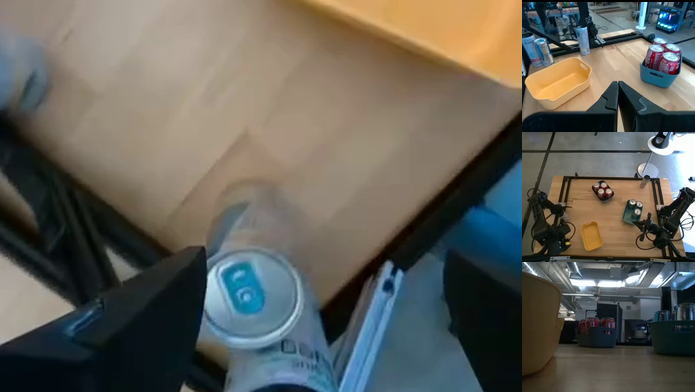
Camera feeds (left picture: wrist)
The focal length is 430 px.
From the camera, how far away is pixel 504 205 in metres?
0.349

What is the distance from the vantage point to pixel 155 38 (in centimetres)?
29.4

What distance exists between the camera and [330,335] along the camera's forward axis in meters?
0.350

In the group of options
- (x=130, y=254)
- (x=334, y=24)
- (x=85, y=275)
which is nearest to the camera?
(x=85, y=275)

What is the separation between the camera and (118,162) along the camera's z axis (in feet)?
1.045

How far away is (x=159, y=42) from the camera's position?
0.294 meters

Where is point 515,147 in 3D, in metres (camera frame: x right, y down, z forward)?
(0.192, -0.036, 0.311)

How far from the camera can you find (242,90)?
30.3 centimetres

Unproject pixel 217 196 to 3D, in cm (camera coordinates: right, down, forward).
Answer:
(-3.3, 0.0, 32.5)

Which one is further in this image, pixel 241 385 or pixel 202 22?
pixel 202 22

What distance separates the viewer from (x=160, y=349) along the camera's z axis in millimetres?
79

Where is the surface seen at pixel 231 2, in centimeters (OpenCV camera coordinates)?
(-2.0, -13.1, 28.6)

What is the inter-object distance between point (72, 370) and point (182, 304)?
3.7 cm

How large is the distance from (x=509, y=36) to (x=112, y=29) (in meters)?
0.272

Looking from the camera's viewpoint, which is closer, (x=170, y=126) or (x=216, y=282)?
(x=216, y=282)

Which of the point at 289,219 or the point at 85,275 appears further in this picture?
the point at 289,219

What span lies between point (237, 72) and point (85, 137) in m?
0.121

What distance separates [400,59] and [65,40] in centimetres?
23.4

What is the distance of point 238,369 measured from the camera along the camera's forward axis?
0.208 m

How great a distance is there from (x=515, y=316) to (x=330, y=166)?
24.8 cm

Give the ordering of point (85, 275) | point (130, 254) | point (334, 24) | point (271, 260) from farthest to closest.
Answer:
point (130, 254)
point (334, 24)
point (85, 275)
point (271, 260)

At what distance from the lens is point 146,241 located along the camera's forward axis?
0.326m

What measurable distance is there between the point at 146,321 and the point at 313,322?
0.582 ft
